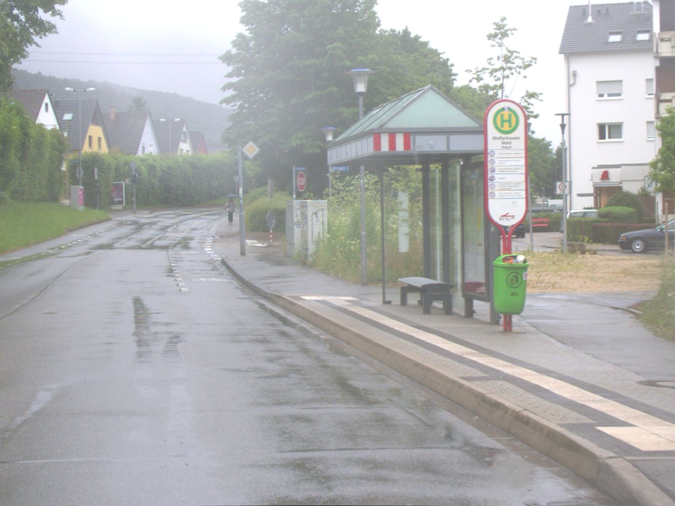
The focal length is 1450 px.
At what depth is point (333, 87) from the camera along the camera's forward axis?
227 feet

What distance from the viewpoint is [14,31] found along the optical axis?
3406cm

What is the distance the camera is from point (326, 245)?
1434 inches

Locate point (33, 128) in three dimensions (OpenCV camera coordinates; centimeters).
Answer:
(-1634, -663, 7745)

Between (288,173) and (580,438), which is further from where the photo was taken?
(288,173)

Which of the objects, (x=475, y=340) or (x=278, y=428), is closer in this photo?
(x=278, y=428)

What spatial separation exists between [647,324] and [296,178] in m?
49.4

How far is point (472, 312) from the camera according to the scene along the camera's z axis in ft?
72.0

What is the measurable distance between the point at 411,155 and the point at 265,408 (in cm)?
779

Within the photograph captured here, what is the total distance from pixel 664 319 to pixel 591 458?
467 inches

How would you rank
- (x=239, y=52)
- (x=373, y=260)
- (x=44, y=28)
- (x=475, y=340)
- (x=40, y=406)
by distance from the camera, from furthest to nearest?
(x=239, y=52) → (x=44, y=28) → (x=373, y=260) → (x=475, y=340) → (x=40, y=406)

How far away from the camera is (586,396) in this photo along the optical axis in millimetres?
11355

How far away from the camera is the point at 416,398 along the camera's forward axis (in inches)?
490

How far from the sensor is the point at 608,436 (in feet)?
30.3

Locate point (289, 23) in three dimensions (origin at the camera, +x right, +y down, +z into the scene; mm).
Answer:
(-2280, -10740, 68037)

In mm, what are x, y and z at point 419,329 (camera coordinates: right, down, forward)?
(1031, 962, 18328)

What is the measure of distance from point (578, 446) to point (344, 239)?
25.3 meters

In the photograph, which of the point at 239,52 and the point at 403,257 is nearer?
the point at 403,257

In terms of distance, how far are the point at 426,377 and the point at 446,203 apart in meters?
9.84

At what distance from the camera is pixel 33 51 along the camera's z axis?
36.4 metres

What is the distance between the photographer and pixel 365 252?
3043 centimetres

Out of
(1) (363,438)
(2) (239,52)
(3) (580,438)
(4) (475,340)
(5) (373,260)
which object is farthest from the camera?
(2) (239,52)

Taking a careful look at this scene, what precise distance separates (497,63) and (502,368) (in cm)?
1645
